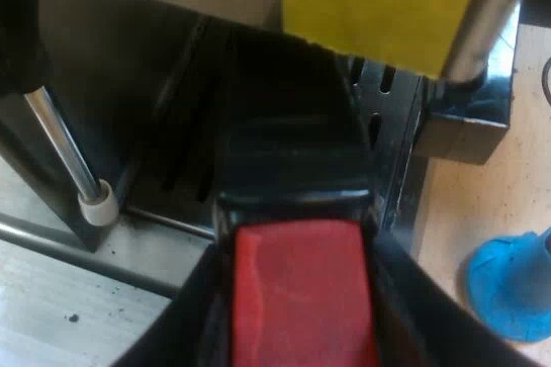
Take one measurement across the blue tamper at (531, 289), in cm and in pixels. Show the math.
True size ≈ 4.8 cm
Edge pixels: (519, 234), (543, 340)
Size in the image = √((543 − 519)² + (340 − 234)²) = 109 px
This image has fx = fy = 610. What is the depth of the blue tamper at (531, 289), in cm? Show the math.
Depth = focal length × true size ÷ size in the image = 610 × 4.8 ÷ 109 = 26.9 cm
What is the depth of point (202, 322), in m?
0.086
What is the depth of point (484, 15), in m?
0.082
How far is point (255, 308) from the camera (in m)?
0.085
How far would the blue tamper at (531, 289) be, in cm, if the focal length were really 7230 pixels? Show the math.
Depth = focal length × true size ÷ size in the image = 7230 × 4.8 ÷ 109 = 318.4 cm
